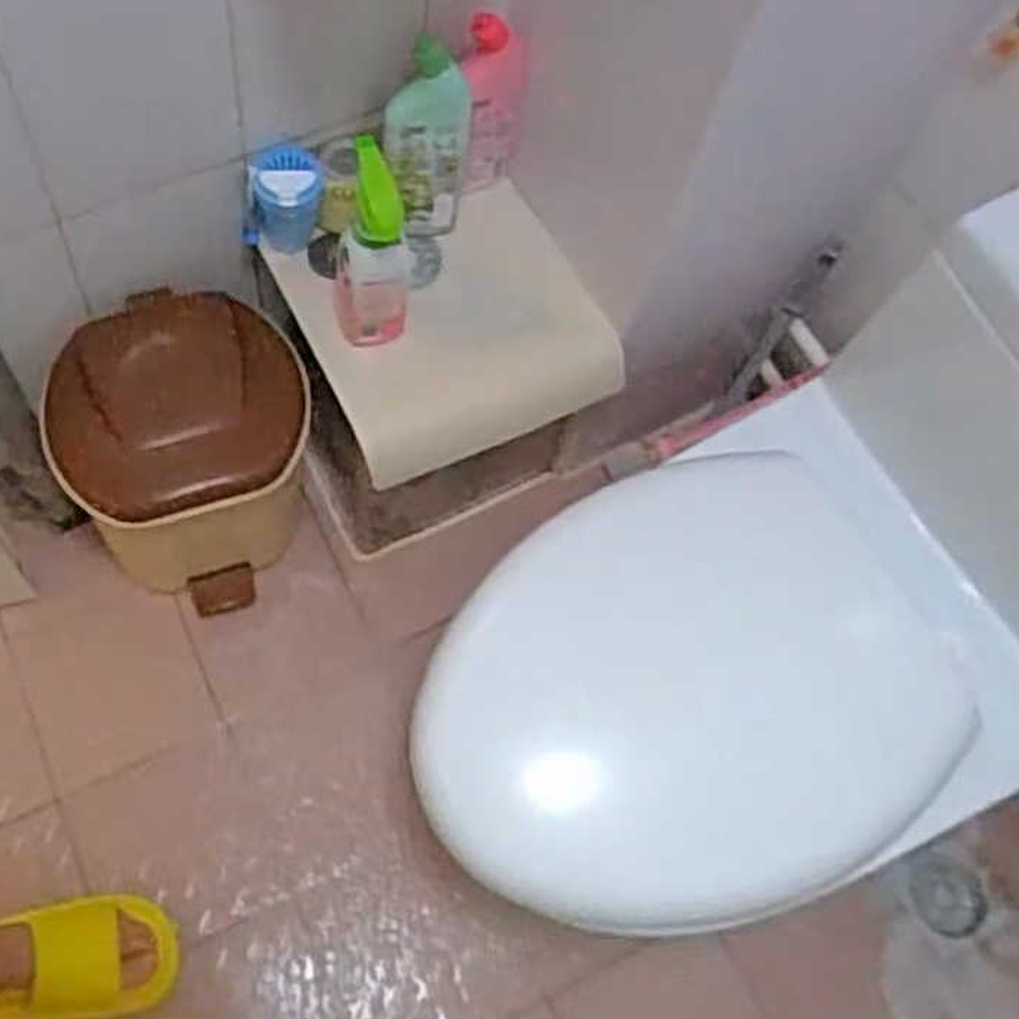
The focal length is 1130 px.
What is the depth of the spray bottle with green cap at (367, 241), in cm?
113.0
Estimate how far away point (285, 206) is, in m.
1.188
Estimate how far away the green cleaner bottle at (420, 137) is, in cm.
119.5
